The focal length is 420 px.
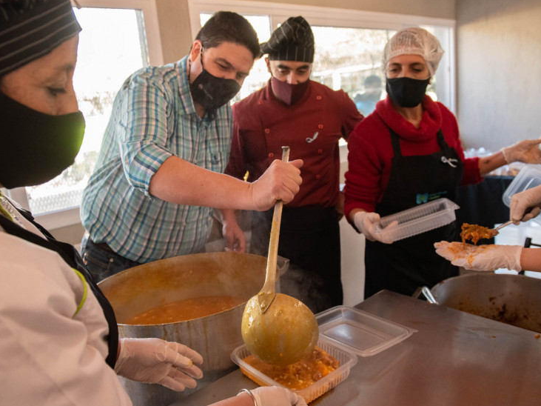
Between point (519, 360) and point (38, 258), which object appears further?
point (519, 360)

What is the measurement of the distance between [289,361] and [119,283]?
65cm

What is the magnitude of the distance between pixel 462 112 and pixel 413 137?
12.9 ft

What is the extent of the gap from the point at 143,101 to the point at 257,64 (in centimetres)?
239

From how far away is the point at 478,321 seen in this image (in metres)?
1.38

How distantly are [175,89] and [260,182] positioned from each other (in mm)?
576

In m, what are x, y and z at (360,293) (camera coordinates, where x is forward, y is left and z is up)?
(3.42, -0.73, -0.74)

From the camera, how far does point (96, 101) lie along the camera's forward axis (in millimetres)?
2589

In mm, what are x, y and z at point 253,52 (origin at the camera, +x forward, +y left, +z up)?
(1537, 63, 552)

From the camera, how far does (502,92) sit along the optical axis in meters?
4.90

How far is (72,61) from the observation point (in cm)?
61

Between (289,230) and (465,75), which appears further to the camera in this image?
(465,75)

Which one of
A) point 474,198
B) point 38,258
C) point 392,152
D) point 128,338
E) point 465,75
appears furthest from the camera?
point 465,75

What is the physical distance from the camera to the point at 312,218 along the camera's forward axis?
2.27m

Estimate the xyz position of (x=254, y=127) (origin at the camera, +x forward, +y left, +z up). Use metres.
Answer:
(2.18, 0.09, 0.39)

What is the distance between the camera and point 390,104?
6.73 ft

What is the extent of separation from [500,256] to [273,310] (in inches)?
34.5

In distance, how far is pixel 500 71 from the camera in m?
4.90

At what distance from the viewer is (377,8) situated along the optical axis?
4.27m

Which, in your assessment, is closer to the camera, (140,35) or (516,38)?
(140,35)

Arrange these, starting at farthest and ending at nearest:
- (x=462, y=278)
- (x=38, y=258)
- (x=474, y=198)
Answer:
(x=474, y=198) → (x=462, y=278) → (x=38, y=258)

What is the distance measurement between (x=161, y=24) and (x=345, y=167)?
6.94ft

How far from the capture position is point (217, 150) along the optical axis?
1692mm
